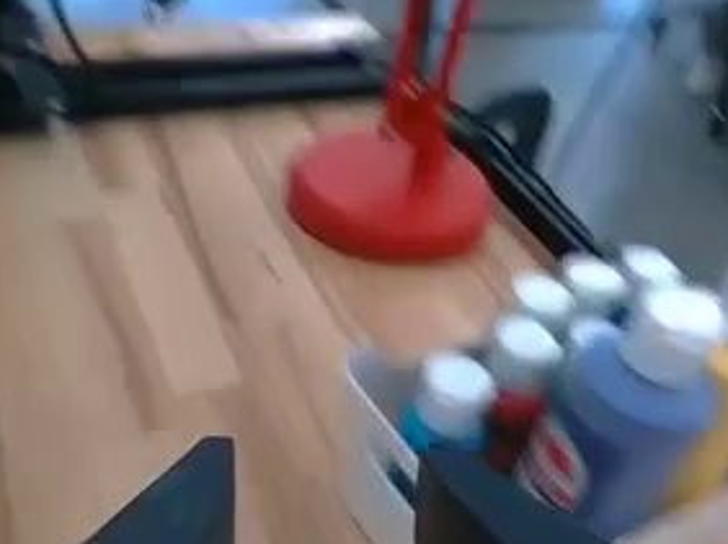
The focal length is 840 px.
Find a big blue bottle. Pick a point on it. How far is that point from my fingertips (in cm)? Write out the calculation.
Where the fingertips would meet: pixel (338, 505), depth ~ 10.9 cm
Big blue bottle: pixel (633, 395), depth ~ 28.3 cm
Forward = object depth - fingertip depth = 28.3 - 10.9 = 17.4 cm
Right of the fingertips ~ 11.7 cm
Down from the fingertips ~ -0.7 cm
Distance = sqrt(forward**2 + right**2 + down**2) = sqrt(17.4**2 + 11.7**2 + (-0.7)**2) = 21.0 cm
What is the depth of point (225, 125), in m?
0.680
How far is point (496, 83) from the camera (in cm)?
283.7
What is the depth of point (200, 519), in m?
0.080
